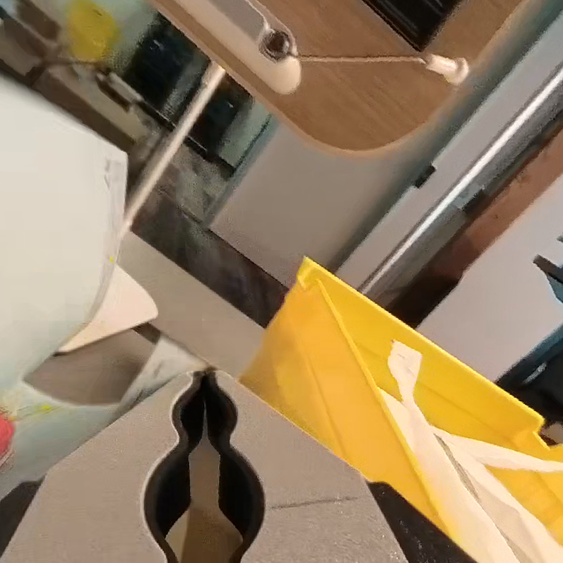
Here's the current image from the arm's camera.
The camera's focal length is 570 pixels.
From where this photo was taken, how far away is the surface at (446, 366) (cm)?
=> 37.5 cm
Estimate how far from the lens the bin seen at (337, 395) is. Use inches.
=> 9.1 in
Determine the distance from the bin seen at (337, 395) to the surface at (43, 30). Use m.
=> 3.118 m
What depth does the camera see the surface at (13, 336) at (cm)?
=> 12.9 cm
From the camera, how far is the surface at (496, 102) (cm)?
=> 407.2 cm
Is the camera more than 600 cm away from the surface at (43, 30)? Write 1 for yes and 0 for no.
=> 0
